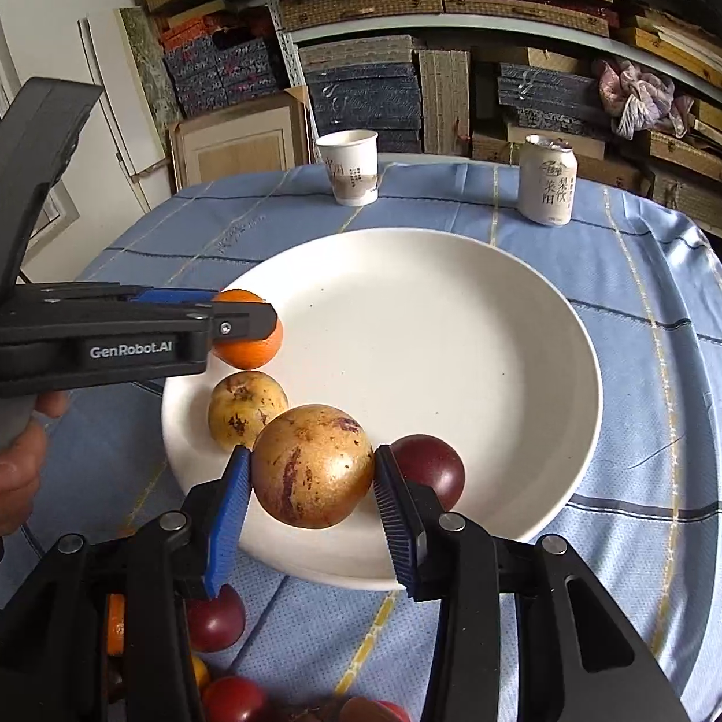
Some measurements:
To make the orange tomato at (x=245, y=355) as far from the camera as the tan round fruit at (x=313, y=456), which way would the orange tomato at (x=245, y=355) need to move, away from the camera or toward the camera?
toward the camera
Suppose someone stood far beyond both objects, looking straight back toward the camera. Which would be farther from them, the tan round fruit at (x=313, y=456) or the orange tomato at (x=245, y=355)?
the tan round fruit
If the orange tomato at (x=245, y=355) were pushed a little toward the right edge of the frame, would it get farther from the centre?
no
